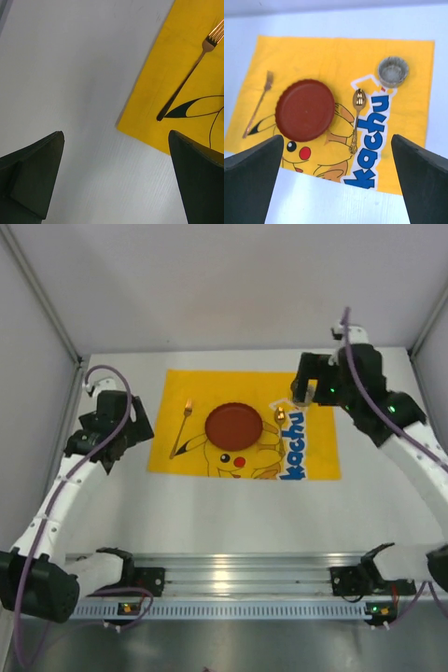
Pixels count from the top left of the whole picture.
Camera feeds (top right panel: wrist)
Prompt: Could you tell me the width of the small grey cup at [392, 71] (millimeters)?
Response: It's about 71 mm across.

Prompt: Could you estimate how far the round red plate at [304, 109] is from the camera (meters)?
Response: The camera is 0.499 m from the round red plate at [304, 109].

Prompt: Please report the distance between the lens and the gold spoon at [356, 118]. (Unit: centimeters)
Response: The depth is 46.0 cm.

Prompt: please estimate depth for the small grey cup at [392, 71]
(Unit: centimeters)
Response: Looks like 45.7 cm.

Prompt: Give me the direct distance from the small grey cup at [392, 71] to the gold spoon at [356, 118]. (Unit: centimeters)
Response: About 14.9 cm apart.

